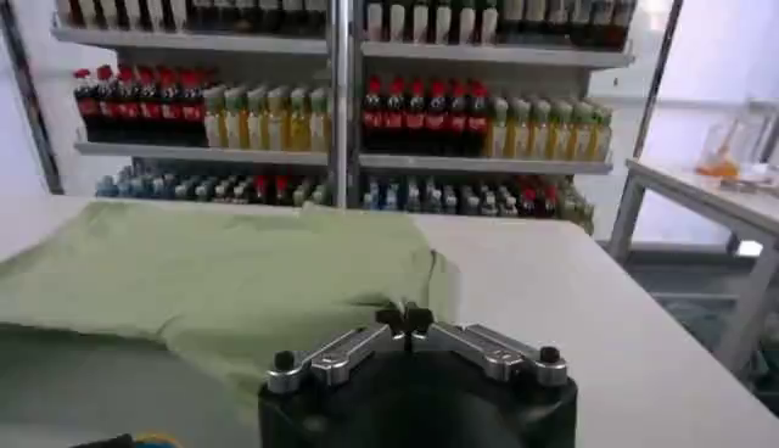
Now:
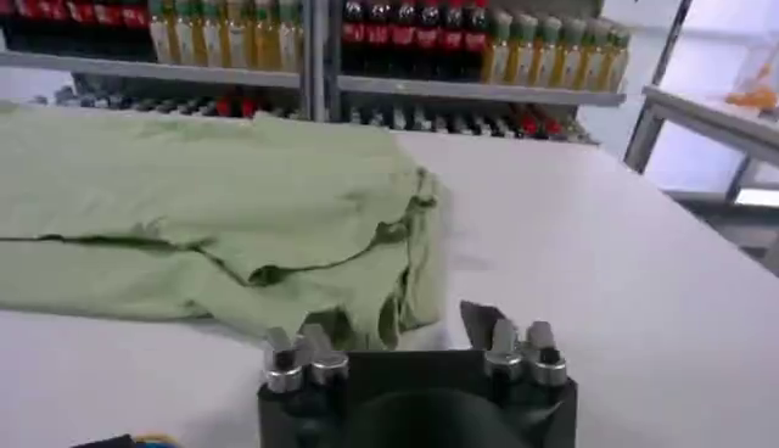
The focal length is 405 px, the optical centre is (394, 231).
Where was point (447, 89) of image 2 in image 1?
[454, 164]
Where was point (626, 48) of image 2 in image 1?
[608, 125]
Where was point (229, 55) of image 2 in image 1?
[268, 140]
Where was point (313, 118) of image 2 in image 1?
[337, 191]
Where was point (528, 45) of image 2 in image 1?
[523, 125]
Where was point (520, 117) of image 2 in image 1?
[521, 183]
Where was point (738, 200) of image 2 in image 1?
[739, 251]
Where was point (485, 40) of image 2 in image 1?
[485, 123]
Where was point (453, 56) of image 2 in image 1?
[458, 136]
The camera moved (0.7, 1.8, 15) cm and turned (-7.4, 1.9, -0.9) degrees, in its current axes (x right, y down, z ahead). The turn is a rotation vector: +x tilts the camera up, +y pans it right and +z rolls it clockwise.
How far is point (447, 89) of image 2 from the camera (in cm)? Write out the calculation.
Match in image 1: (454, 164)
Lens distortion: small
Without the rotation = (454, 164) rotated by (7.4, -1.9, 0.9) degrees = (443, 110)
Shift in y = 110 - 89 = 21 px
Pixels from centre = 110 - 231 = -121 px
Depth = (focal length · move down - pixels from centre · move ahead) / shift = (405 · 1.8 - (-121) · 15) / 21 = (729 - (-1815)) / 21 = 2544 / 21 = 121.1 cm
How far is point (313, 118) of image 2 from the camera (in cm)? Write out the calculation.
Match in image 1: (337, 191)
Lens distortion: small
Without the rotation = (337, 191) rotated by (7.4, -1.9, 0.9) degrees = (323, 136)
Shift in y = 136 - 118 = 18 px
Pixels from centre = 136 - 231 = -95 px
Depth = (focal length · move down - pixels from centre · move ahead) / shift = (405 · 1.8 - (-95) · 15) / 18 = (729 - (-1425)) / 18 = 2154 / 18 = 119.7 cm
